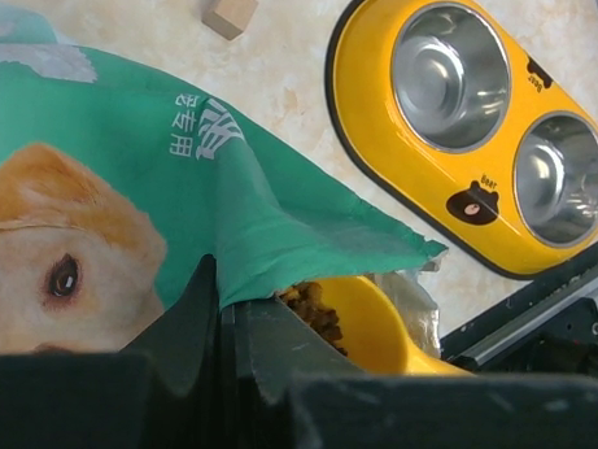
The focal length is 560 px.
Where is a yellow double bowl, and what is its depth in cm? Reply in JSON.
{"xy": [463, 130], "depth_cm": 54.4}
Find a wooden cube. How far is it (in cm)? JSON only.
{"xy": [227, 16], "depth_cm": 45.0}
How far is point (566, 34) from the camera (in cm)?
63.4
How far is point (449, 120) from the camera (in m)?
0.555
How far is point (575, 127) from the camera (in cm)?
58.0
